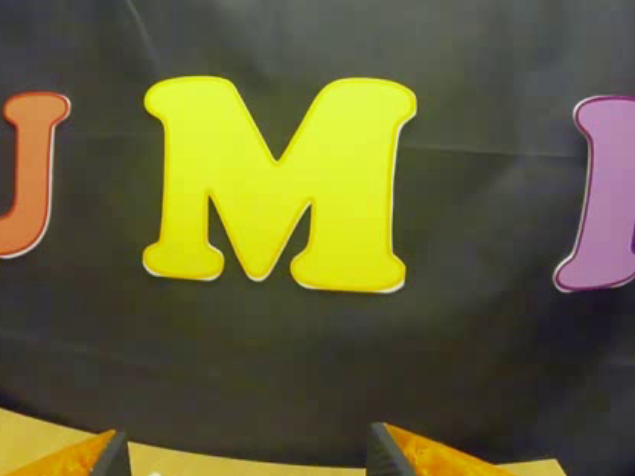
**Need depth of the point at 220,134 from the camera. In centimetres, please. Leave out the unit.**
67.6

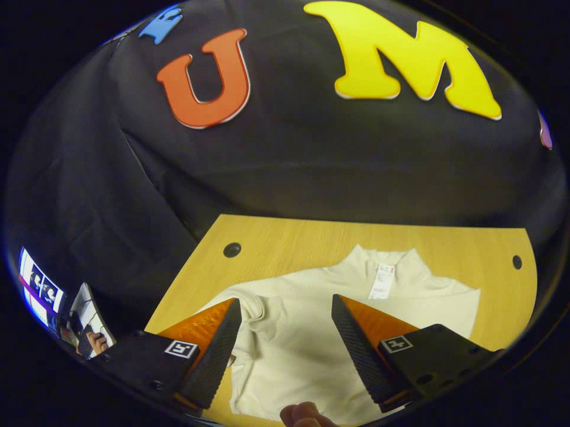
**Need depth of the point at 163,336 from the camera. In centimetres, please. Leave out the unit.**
6.9

